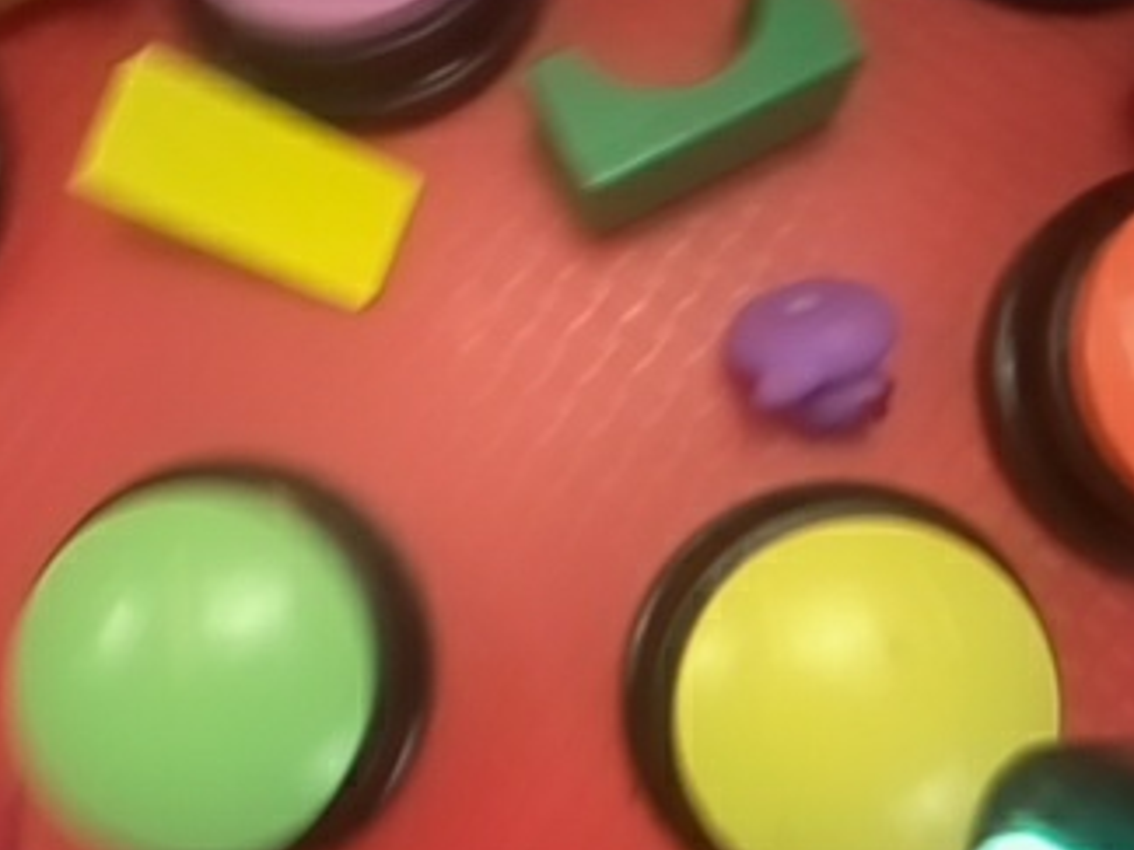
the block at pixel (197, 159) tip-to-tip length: 6.7 cm
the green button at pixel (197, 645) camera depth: 21.5 cm
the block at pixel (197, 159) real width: 3.4 cm
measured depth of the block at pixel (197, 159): 23.7 cm
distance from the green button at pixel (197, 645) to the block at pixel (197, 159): 10.1 cm
